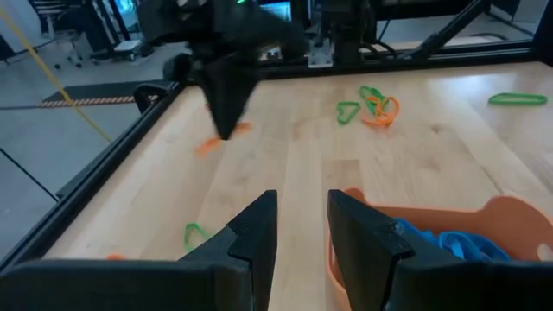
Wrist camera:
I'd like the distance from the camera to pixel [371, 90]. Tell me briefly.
Depth: 50.2 centimetres.
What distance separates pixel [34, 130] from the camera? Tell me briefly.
250.6 centimetres.
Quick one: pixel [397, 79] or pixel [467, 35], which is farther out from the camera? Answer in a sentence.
I think pixel [467, 35].
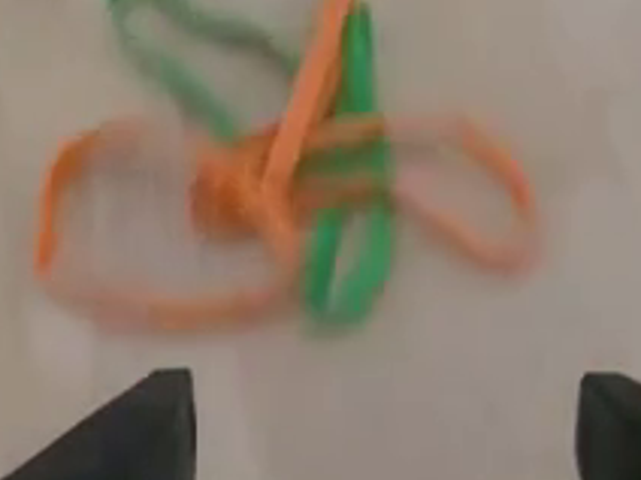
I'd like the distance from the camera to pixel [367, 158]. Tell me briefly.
Depth: 23.6 centimetres.
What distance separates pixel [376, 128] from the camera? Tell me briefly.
23.6 centimetres.
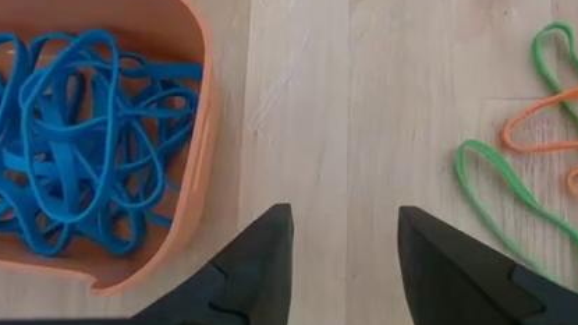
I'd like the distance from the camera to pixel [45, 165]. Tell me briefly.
Depth: 16.5 centimetres.
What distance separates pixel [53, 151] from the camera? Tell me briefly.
16.5 centimetres.
